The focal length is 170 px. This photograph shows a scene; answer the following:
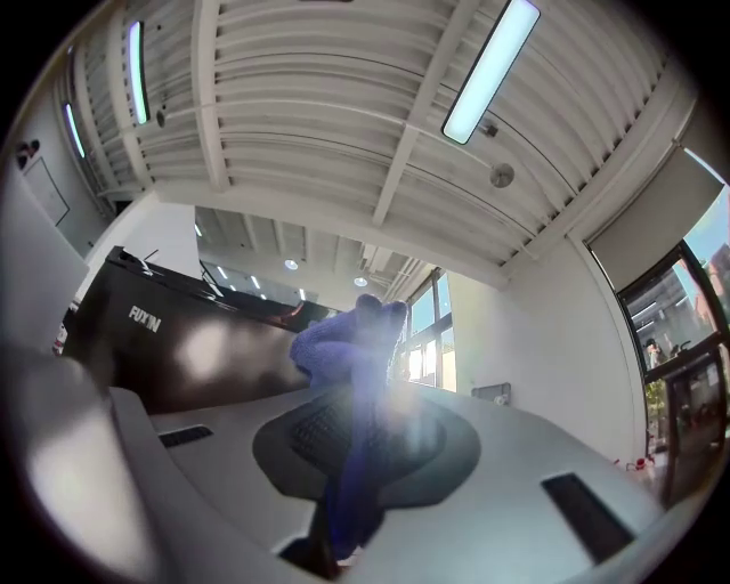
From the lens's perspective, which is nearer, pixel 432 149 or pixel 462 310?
pixel 432 149

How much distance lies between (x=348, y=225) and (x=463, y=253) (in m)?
1.463

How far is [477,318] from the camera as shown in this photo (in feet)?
8.153

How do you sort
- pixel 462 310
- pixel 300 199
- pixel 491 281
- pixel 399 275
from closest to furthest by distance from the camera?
pixel 300 199, pixel 491 281, pixel 462 310, pixel 399 275

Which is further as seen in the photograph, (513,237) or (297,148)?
(513,237)

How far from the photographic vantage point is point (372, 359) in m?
0.091

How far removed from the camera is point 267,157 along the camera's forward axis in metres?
1.350

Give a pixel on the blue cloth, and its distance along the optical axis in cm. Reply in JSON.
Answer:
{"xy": [348, 343], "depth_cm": 9.8}

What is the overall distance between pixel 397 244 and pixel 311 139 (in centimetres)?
134.5

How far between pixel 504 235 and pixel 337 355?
2485mm

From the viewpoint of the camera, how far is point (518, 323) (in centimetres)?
173.7

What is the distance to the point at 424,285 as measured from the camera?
547.4 centimetres

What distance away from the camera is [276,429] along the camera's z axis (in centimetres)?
5.2

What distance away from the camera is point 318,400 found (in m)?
0.070

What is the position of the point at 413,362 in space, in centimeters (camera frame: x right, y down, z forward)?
(124.8, 198.8, 472.6)

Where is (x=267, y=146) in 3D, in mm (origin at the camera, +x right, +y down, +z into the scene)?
(-1021, -1462, 1249)

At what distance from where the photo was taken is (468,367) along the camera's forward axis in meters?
2.376

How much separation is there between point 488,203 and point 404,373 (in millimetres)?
4774

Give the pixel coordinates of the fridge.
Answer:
[171,343]
